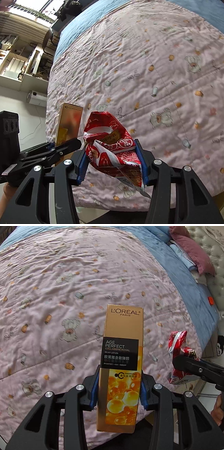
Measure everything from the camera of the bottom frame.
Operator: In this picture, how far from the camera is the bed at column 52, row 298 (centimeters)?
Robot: Looks like 23.9 centimeters.
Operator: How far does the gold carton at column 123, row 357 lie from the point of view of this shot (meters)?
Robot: 0.087 meters from the camera.
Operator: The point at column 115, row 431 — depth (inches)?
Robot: I'd say 2.9 inches.
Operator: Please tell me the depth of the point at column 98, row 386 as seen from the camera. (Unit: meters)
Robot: Its depth is about 0.085 meters.
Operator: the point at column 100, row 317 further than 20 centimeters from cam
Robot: yes
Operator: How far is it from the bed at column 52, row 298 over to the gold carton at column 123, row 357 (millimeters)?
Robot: About 259 millimeters apart.
